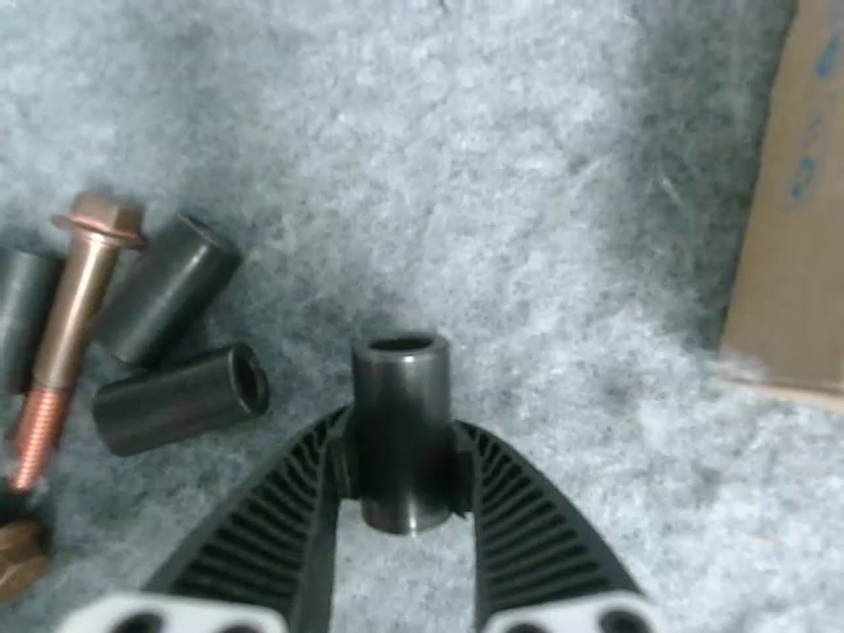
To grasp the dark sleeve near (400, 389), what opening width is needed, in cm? 2.1 centimeters
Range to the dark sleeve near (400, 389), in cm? 10.8 centimeters
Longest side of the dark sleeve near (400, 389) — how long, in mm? 42 millimeters
